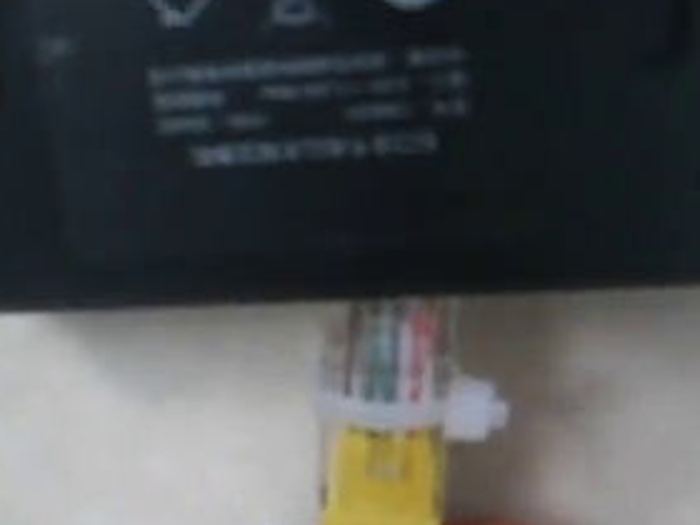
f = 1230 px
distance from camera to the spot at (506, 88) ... 4 in
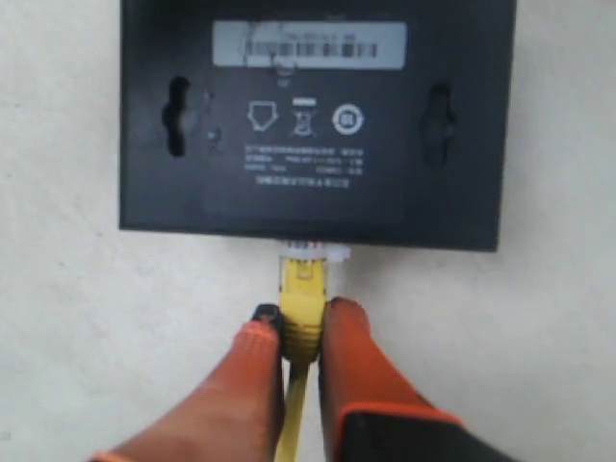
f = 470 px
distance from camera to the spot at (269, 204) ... 4 in
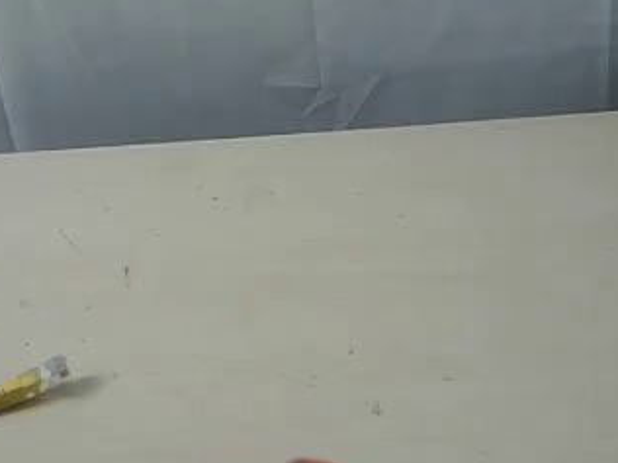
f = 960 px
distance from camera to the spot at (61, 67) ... 29 in
